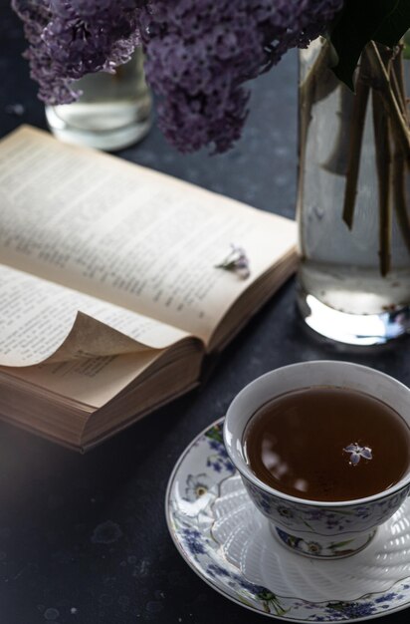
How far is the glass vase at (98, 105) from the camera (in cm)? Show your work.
Edge pixels: (54, 136), (148, 87)
True span ≈ 12.3 cm
Apparent span = √((148 − 54)² + (136 − 87)²) = 106 px
Focal length ≈ 1020 px
Distance = focal length × true span / apparent span = 1020 × 12.3 / 106 = 118.4 cm
